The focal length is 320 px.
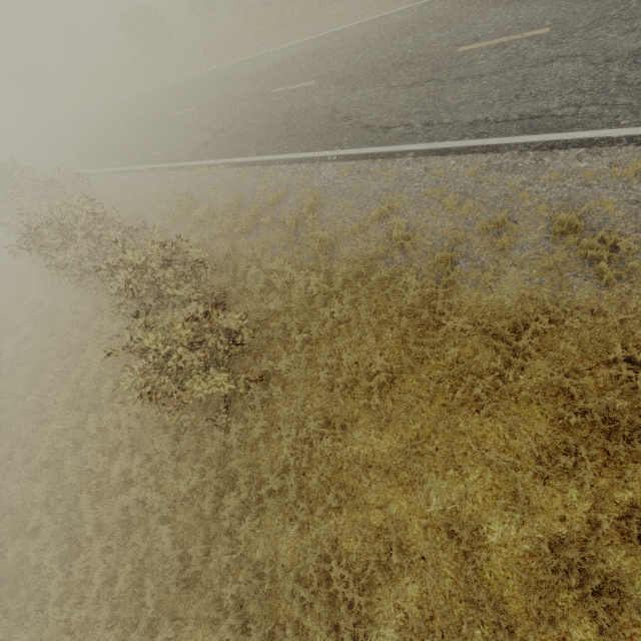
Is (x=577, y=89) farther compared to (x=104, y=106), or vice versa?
(x=104, y=106)

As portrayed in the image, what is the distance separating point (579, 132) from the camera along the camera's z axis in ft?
22.0

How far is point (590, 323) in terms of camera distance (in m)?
5.45

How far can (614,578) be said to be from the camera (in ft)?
12.5

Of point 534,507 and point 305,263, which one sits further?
point 305,263

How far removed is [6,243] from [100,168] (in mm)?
7981

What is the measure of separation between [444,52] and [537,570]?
12.6 metres

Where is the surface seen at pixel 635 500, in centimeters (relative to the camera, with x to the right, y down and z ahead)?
(430, 245, 438)

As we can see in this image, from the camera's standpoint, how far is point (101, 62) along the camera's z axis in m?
32.2

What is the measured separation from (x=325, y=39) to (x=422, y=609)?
1840 centimetres

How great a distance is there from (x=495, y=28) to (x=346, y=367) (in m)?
10.5

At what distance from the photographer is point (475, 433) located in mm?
5500

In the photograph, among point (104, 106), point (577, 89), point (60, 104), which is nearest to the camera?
point (577, 89)

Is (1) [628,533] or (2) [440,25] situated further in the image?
(2) [440,25]

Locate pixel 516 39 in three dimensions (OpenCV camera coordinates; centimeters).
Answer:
(519, -744, 849)

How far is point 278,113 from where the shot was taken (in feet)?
40.3

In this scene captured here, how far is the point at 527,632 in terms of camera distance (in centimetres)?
428

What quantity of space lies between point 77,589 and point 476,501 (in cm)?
894

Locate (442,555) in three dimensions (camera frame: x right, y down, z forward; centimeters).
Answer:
(180, 348, 475)

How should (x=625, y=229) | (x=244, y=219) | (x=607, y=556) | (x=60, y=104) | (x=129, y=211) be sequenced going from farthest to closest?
(x=60, y=104) → (x=129, y=211) → (x=244, y=219) → (x=625, y=229) → (x=607, y=556)

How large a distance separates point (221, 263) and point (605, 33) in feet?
36.5

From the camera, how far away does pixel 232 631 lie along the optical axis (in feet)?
18.3
